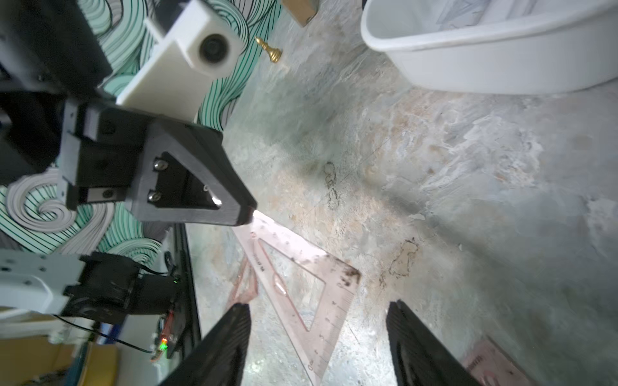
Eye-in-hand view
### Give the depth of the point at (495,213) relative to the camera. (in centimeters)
12.5 cm

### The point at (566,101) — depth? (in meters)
0.117 m

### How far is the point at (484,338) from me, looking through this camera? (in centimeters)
11.3 cm

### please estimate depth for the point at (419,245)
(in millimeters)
148 mm

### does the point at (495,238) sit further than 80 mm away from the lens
yes

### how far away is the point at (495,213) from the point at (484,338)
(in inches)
2.5 in

